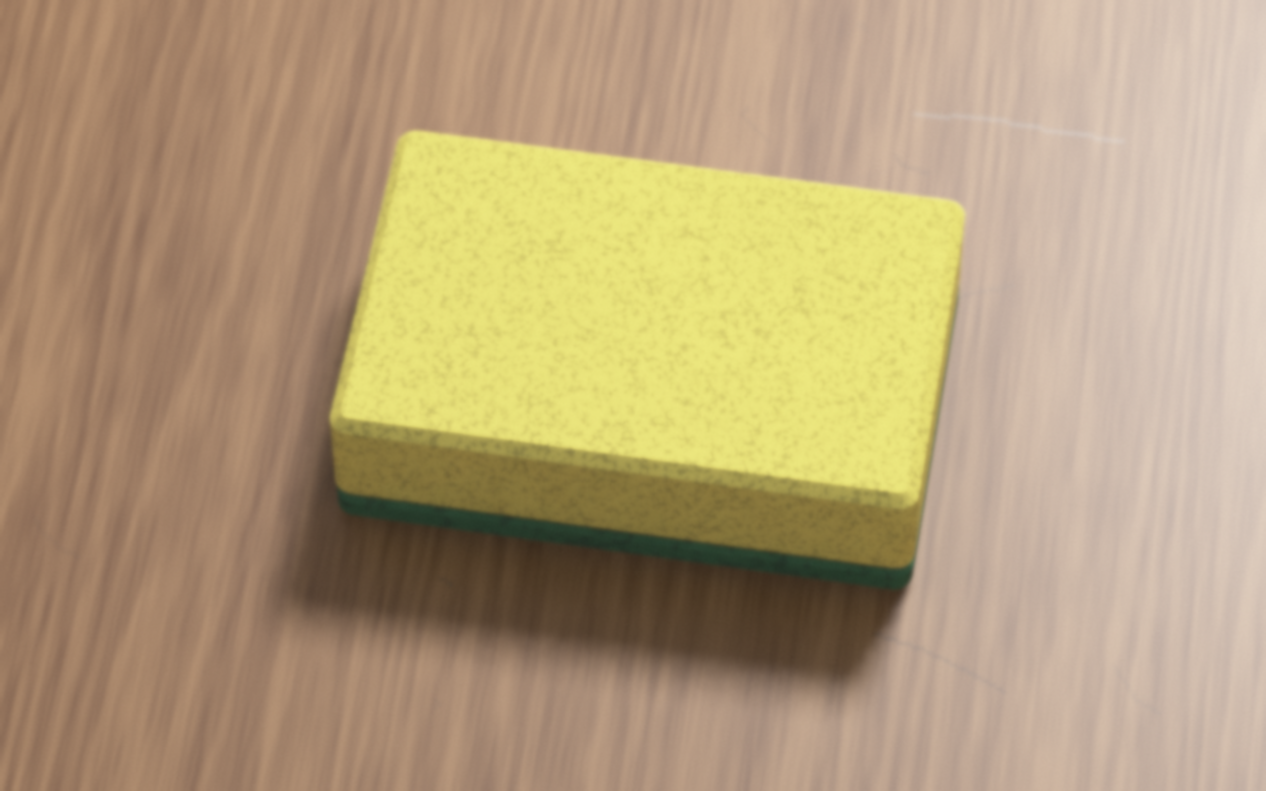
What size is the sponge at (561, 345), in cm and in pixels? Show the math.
Real size ≈ 10.3 cm
Edges: (354, 317), (942, 398)
Apparent size = √((942 − 354)² + (398 − 317)²) = 594 px
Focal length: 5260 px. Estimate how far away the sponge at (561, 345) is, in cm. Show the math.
Depth = focal length × real size / apparent size = 5260 × 10.3 / 594 = 91.2 cm
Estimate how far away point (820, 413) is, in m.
0.903
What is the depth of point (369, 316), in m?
0.915
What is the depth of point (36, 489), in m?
0.929
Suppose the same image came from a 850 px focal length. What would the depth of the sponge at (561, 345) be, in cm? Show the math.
Depth = focal length × real size / apparent size = 850 × 10.3 / 594 = 14.7 cm
